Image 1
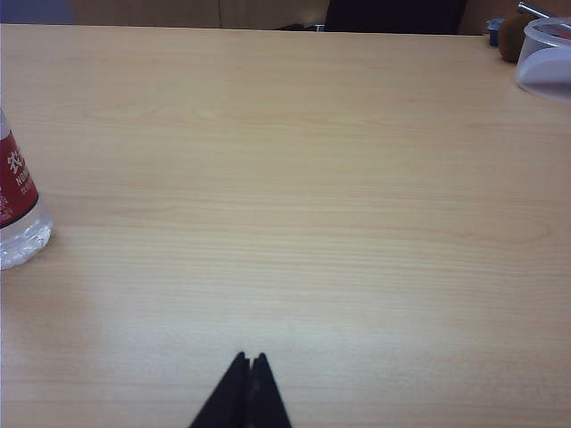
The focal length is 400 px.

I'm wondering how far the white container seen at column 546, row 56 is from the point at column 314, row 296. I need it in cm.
51.5 cm

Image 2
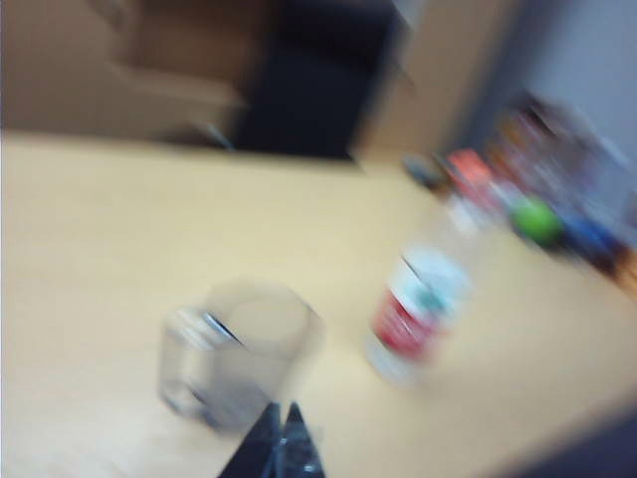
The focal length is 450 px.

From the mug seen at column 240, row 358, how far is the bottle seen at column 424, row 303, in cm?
19.8 cm

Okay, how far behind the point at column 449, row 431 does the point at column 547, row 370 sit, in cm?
13.6 cm

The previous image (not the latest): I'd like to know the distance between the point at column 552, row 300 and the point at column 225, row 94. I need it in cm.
43.9 cm

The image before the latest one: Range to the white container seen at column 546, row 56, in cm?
55.3 cm

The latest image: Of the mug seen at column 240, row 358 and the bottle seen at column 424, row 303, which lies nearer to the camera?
the mug

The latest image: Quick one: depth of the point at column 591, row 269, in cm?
94.8 cm

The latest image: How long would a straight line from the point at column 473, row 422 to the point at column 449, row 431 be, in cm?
3.4 cm

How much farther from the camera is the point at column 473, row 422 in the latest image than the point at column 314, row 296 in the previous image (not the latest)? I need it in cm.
18.0 cm

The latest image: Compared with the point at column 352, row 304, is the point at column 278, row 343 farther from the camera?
nope

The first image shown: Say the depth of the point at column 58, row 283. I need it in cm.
27.1 cm

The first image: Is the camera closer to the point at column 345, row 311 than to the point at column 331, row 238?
yep

